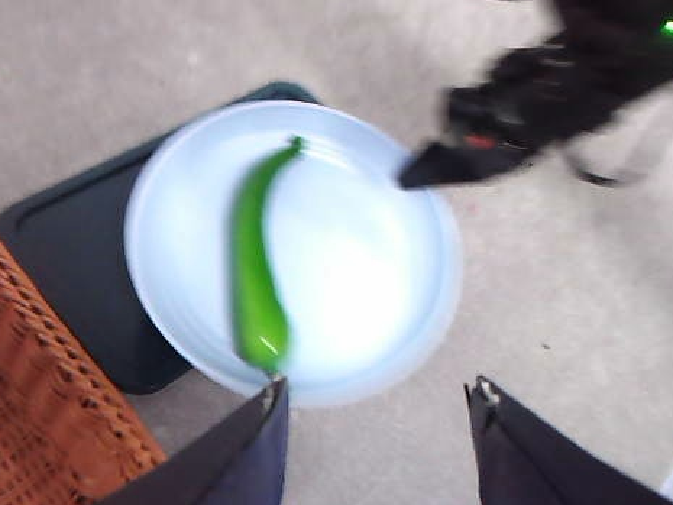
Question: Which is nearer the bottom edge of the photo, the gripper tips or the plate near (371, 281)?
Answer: the gripper tips

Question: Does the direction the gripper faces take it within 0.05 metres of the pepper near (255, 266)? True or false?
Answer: false

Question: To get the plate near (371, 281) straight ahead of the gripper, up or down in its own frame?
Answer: down

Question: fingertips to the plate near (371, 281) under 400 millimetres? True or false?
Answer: true

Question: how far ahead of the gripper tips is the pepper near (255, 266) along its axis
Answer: around 23.1 centimetres

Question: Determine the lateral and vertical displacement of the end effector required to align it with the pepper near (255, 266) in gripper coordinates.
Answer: left by 7.1 centimetres; down by 5.8 centimetres

